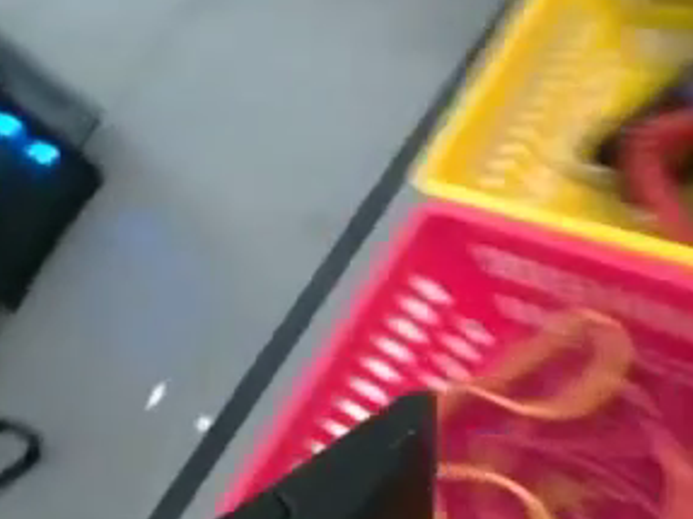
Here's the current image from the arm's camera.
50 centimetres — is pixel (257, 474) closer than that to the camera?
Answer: Yes
